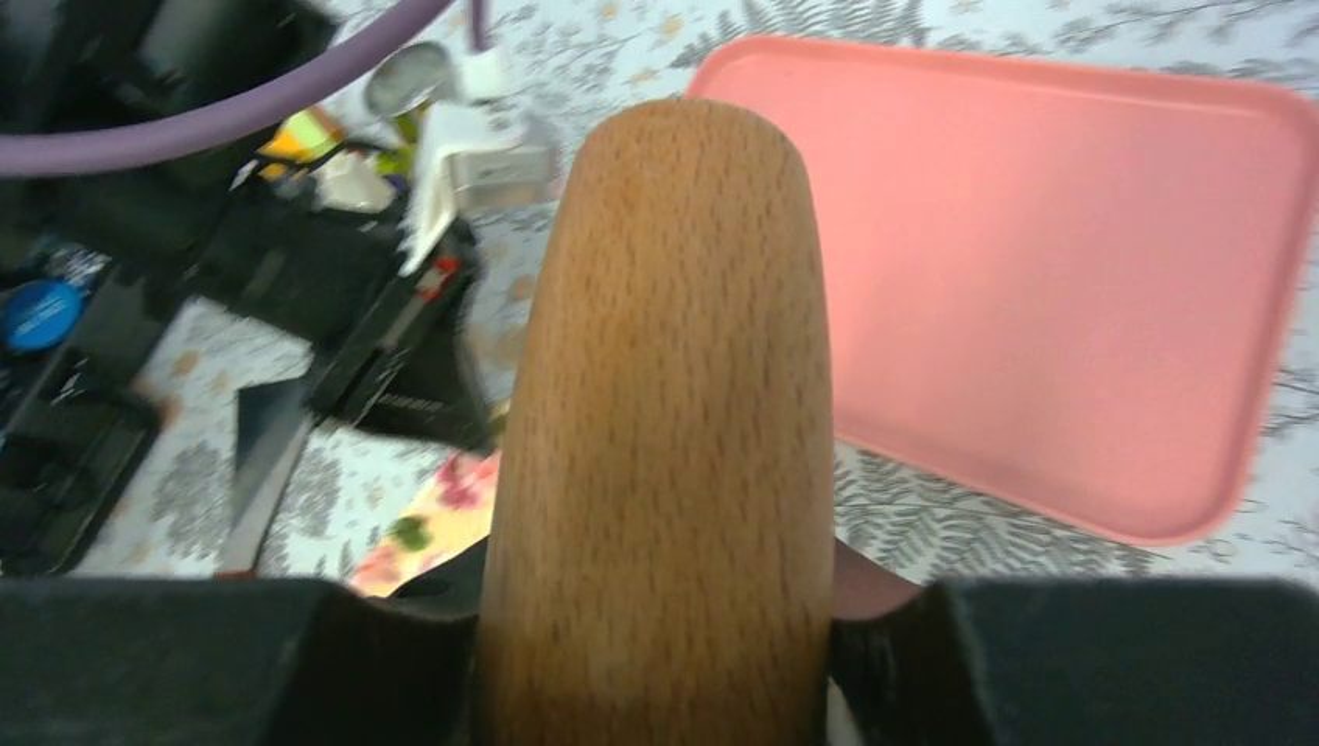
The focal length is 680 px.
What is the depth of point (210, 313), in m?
0.494
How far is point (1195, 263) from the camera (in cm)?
28.7
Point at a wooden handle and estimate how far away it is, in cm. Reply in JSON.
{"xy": [652, 633], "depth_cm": 5.6}
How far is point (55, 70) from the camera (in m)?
0.188
